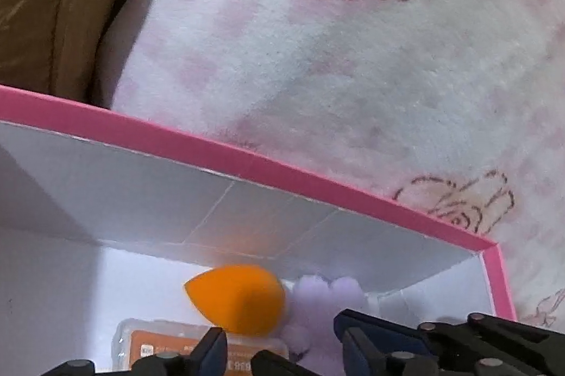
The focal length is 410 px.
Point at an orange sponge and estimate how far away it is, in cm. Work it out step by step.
Position in the image: (237, 303)
Opposite edges: (190, 300), (285, 300)
Size in pixels = 285 - 190 = 95 px
Real size: about 5.1 cm
Distance from the camera = focal length * real size / size in pixels = 410 * 5.1 / 95 = 22.0 cm
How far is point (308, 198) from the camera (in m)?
0.169
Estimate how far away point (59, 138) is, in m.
0.125
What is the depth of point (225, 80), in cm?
14.5
